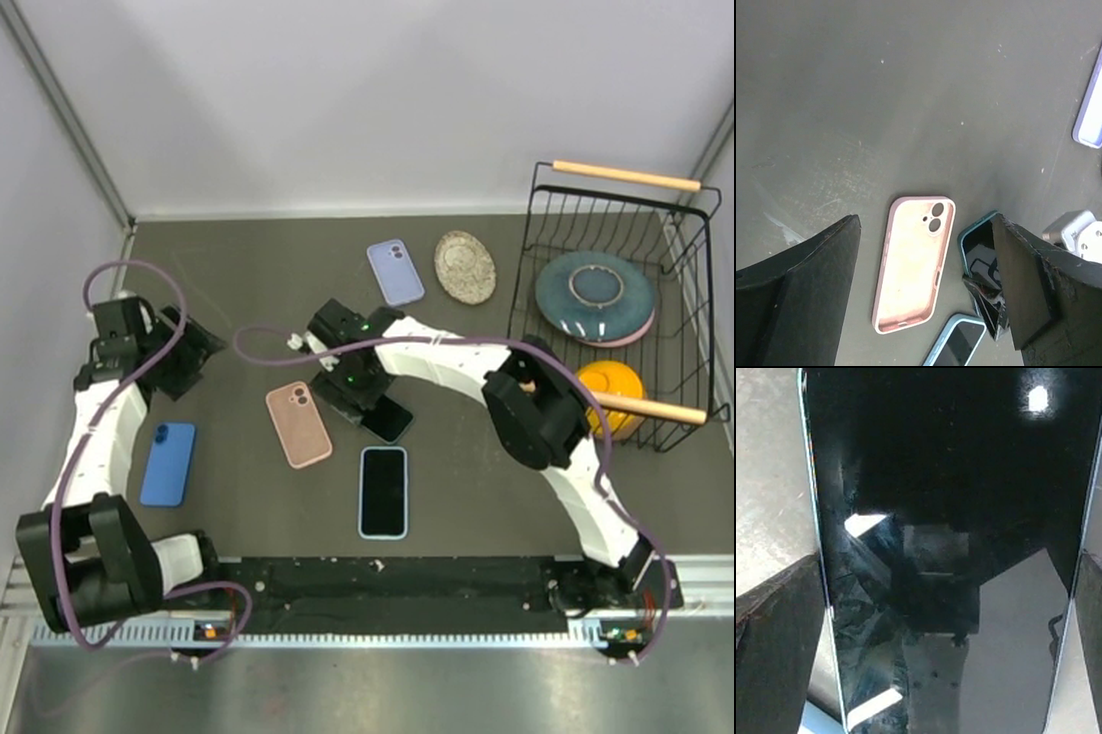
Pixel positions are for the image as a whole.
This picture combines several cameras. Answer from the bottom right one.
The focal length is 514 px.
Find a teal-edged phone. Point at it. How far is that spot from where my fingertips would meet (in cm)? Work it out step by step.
Where the fingertips would meet: pixel (950, 562), depth ≈ 14.9 cm
Teal-edged phone: pixel (952, 475), depth ≈ 12.9 cm
Forward = object depth − fingertip depth = 12.9 − 14.9 = -2.0 cm
Right of the fingertips ≈ 0.1 cm
Down from the fingertips ≈ -2.4 cm
Straight-line distance = √(forward² + right² + down²) = √((-2.0)² + 0.1² + (-2.4)²) = 3.1 cm
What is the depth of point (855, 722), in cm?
17.8
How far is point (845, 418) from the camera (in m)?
0.120
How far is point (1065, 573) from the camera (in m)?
0.146
